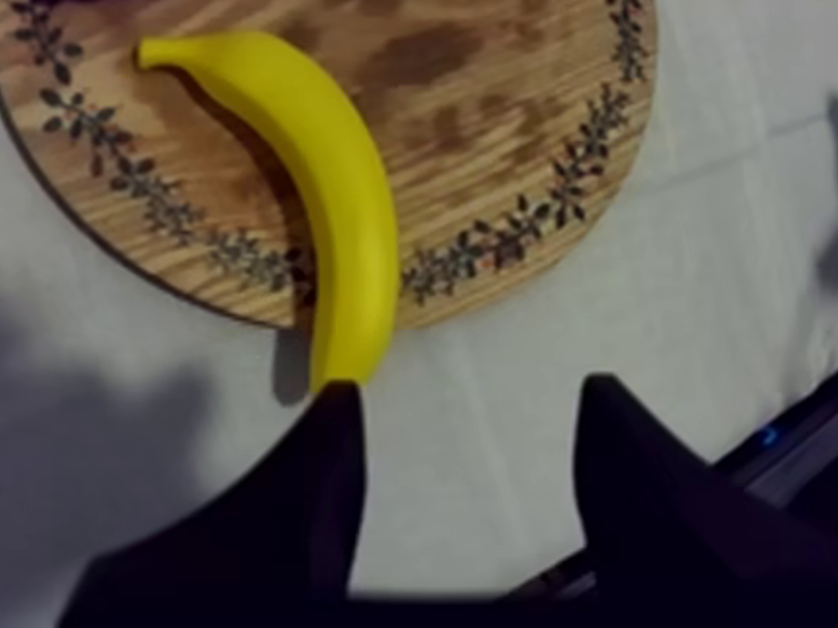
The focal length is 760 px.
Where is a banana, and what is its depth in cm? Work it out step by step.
Position in the image: (252, 71)
Edges: (219, 33), (386, 347)
Span in the image = √((386 − 219)² + (347 − 33)²) = 356 px
Real span ≈ 13.7 cm
Distance = focal length × real span / span in the image = 760 × 13.7 / 356 = 29.2 cm
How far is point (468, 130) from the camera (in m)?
0.346
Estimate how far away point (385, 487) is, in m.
0.316
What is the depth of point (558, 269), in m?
0.366
